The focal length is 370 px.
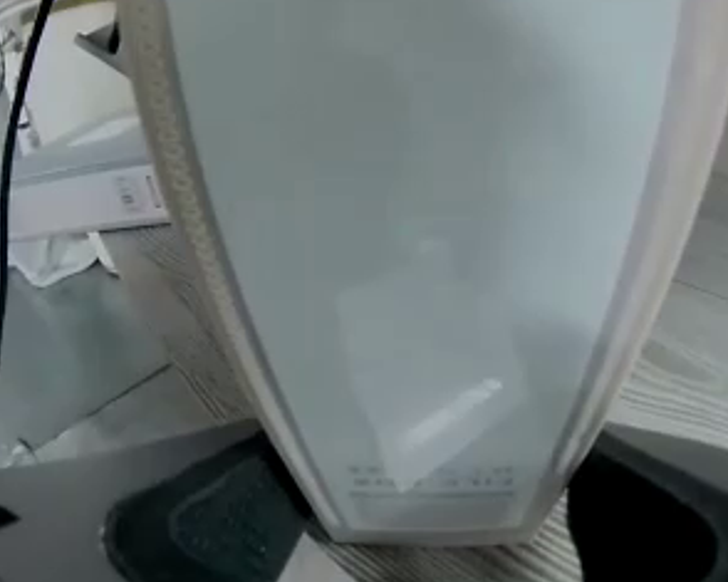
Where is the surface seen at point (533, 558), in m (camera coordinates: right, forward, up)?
(0.045, 0.093, -0.081)

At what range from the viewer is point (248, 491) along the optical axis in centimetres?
7.3

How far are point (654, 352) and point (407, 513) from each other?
0.135 meters

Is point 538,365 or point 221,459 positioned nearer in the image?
point 538,365

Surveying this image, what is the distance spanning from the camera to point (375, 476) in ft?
0.234

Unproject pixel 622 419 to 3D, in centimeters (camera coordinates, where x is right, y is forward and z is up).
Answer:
(9.5, 12.0, -5.3)

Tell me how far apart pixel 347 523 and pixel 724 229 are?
0.989 ft

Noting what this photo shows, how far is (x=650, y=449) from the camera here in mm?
58

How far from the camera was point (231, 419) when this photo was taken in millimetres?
151

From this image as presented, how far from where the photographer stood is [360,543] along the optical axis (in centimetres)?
10.4

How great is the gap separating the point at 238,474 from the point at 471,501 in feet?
0.154

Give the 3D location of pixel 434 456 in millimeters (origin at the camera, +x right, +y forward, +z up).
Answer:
(12, 64, -30)

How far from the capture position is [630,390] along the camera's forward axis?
0.421ft

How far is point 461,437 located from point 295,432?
2.8 cm

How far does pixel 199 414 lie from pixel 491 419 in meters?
0.136

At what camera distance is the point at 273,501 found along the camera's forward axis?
82 mm

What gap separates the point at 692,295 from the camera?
158mm

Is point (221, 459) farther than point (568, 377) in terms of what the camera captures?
Yes

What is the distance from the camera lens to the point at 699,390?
0.119 metres

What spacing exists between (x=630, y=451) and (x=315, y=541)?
0.094m
